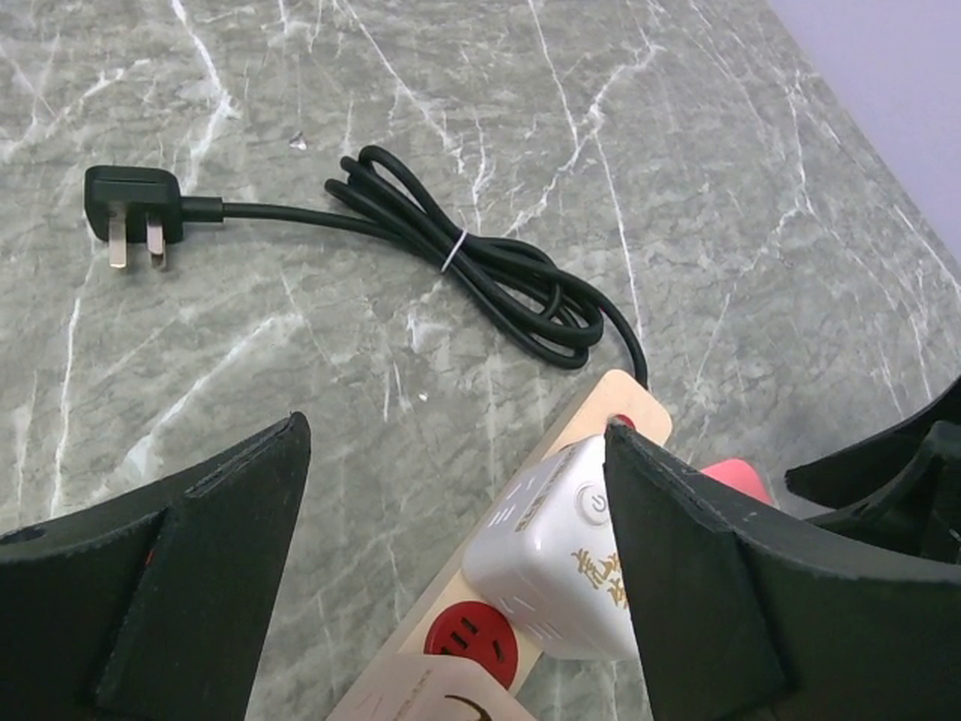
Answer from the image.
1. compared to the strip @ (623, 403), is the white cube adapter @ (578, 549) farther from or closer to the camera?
closer
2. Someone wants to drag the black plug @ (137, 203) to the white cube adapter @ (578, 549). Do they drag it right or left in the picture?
right
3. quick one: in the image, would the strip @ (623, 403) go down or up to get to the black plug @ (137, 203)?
up
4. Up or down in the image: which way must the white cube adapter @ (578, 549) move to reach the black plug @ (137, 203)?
up
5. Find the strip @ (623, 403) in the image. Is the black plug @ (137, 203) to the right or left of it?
left
